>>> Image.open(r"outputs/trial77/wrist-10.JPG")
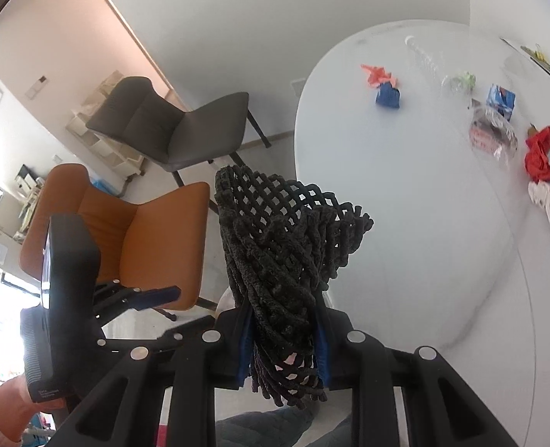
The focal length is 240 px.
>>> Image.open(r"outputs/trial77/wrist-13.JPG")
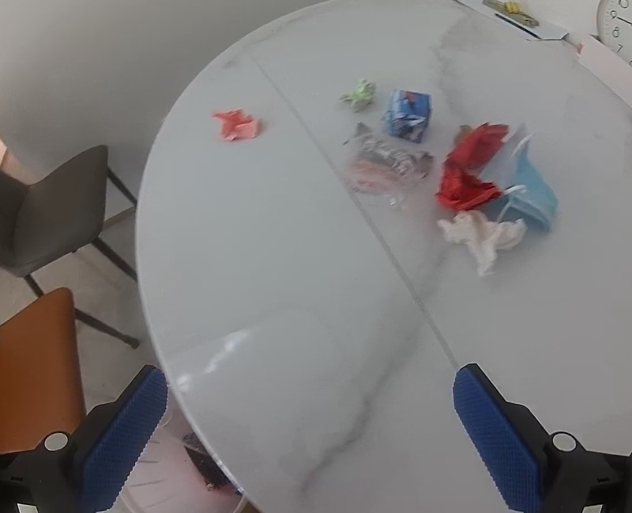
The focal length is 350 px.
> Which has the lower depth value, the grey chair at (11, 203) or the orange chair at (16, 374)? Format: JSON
{"value": "orange chair"}
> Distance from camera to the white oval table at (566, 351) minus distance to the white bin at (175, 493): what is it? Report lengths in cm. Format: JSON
{"value_cm": -24.9}
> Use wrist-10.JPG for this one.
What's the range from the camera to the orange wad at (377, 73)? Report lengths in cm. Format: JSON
{"value_cm": 31.3}
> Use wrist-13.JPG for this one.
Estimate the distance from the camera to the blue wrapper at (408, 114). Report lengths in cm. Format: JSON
{"value_cm": 39.2}
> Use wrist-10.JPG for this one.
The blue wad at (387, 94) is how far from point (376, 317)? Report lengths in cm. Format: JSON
{"value_cm": 29.0}
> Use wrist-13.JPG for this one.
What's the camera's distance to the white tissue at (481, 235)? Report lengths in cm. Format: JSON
{"value_cm": 29.2}
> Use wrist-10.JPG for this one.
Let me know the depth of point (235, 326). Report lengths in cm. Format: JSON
{"value_cm": 8.8}
